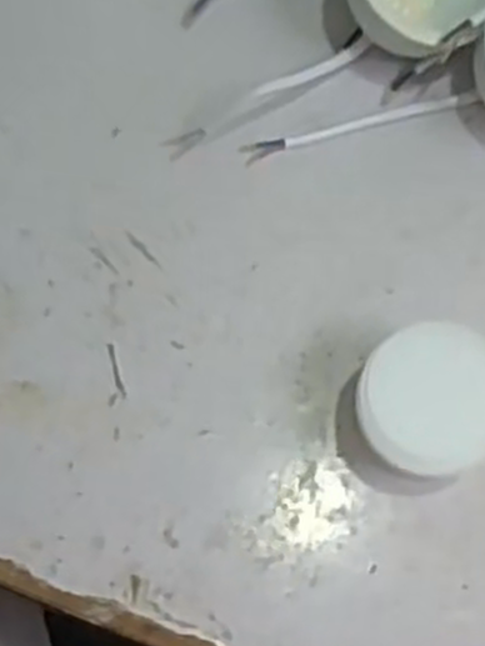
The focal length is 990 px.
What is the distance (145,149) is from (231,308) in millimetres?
87

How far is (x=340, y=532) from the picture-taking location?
0.43m

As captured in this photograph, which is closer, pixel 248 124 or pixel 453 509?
pixel 453 509

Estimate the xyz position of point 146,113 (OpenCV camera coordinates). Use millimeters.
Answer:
(-46, -97, 491)

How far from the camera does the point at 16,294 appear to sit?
462mm

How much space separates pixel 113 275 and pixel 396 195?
13.7 cm

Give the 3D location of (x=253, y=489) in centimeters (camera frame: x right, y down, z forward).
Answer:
(0.5, 7.4, 43.6)

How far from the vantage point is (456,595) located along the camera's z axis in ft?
1.41

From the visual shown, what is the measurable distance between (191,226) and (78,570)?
0.548 ft

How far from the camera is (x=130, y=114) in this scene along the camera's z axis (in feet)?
1.61

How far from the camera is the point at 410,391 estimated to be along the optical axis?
16.53 inches

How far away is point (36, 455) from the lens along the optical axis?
1.427 ft

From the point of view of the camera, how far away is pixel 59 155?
18.99 inches

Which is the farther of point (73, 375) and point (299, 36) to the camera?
point (299, 36)

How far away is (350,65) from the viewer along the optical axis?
1.649ft

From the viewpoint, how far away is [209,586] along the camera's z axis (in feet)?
1.39

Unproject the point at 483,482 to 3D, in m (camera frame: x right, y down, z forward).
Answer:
(0.107, 0.071, 0.444)

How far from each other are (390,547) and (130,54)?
0.26 meters

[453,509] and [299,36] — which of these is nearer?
[453,509]

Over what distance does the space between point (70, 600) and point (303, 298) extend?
0.17 metres

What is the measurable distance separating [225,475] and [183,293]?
8.7cm
